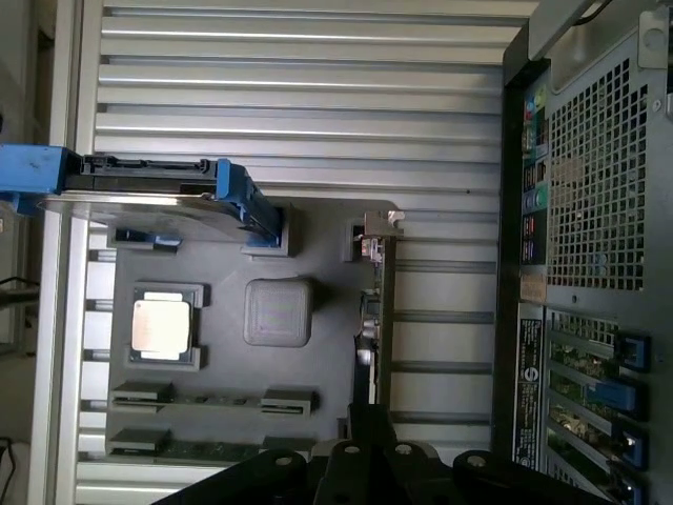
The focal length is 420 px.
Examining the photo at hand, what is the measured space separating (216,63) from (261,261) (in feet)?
0.547

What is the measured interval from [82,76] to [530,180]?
36.3cm

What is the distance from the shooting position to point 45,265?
0.330m

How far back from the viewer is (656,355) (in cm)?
17.1

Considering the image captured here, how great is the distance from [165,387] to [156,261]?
97 millimetres

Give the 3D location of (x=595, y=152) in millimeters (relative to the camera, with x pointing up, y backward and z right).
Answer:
(57, -222, 141)

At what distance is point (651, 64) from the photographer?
0.566 feet

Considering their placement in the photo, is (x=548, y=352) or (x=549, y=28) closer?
(x=549, y=28)

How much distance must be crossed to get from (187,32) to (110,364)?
0.275 metres

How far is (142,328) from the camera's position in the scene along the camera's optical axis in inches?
12.06

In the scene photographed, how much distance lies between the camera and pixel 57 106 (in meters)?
0.334

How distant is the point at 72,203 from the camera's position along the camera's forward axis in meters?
0.184

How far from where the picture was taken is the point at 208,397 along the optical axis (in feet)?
1.030

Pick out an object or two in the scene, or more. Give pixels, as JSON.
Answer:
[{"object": "gpu", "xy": [385, 305]}]

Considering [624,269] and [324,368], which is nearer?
[624,269]

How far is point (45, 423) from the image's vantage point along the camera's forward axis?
325 millimetres

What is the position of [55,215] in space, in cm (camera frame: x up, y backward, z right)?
(3.4, -33.2, -22.7)

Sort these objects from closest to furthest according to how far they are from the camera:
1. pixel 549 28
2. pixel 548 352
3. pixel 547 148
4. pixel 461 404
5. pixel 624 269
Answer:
pixel 624 269
pixel 549 28
pixel 547 148
pixel 548 352
pixel 461 404
